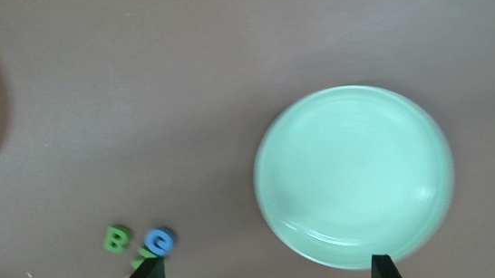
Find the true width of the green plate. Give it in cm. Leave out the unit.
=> 20.1
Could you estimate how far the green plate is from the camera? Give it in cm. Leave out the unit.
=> 38.3
